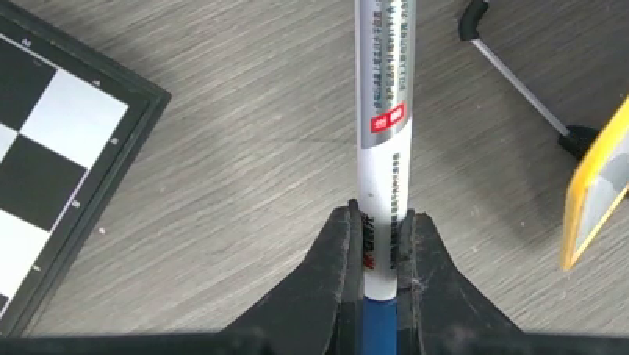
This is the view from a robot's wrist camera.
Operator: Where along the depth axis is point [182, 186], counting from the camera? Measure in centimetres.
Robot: 36.8
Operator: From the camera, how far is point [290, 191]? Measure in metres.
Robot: 0.379
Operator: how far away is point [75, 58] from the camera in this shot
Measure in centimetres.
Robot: 33.2
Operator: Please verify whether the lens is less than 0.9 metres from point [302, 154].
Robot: yes
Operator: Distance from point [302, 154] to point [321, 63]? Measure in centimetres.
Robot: 5.1
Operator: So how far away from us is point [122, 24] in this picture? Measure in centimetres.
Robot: 35.2
